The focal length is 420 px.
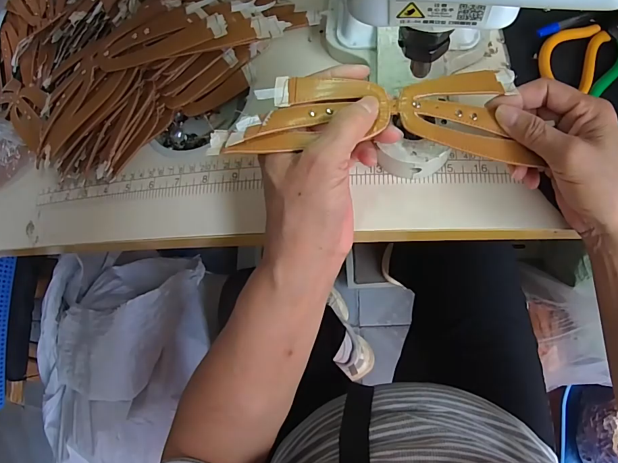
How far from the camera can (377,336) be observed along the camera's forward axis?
0.991 metres

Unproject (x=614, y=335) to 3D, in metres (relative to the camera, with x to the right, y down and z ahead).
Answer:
(0.221, 0.076, 0.237)

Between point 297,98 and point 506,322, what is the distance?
363 millimetres

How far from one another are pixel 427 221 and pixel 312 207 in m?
0.097

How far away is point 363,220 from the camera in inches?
11.34

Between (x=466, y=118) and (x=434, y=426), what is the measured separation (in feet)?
0.827

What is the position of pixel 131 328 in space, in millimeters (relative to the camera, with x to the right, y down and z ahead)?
(-221, 110, 465)

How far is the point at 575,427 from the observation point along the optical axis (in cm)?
75.0

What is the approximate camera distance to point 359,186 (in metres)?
0.295

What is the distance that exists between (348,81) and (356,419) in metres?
0.277

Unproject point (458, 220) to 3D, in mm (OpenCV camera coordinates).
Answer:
(104, -8, 278)

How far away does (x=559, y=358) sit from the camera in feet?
2.363

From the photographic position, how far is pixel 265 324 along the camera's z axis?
0.249 m

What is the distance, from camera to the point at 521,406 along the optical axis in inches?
15.71

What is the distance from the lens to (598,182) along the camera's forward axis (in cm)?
19.3

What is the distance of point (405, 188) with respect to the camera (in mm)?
286
